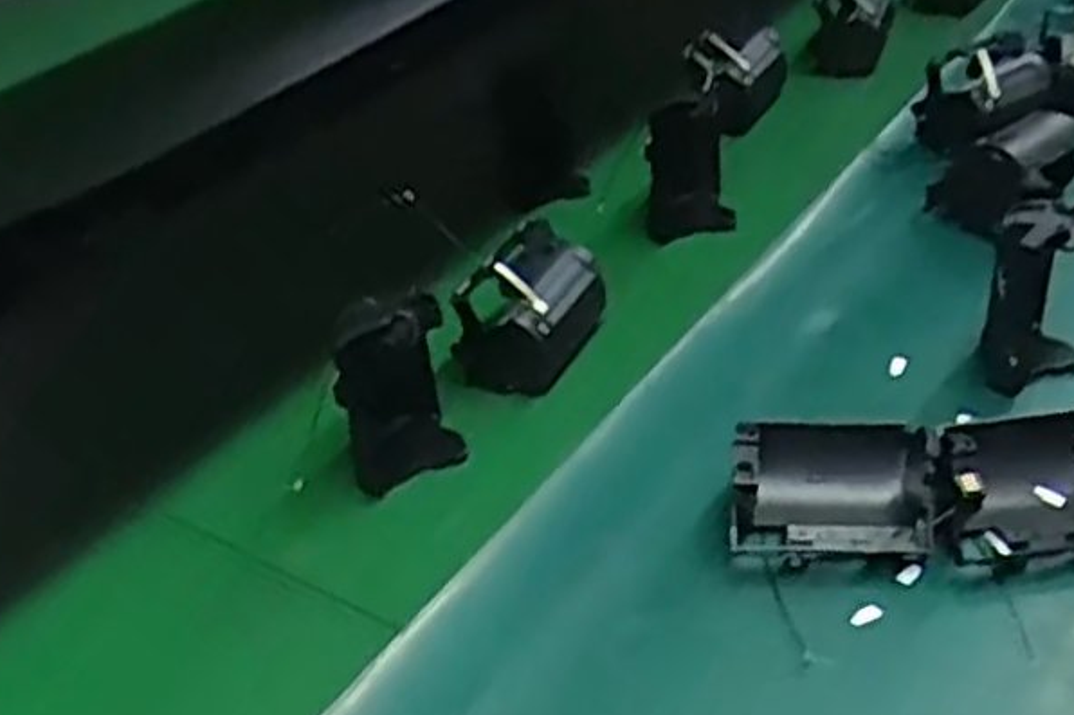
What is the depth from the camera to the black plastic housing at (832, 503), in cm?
45.4
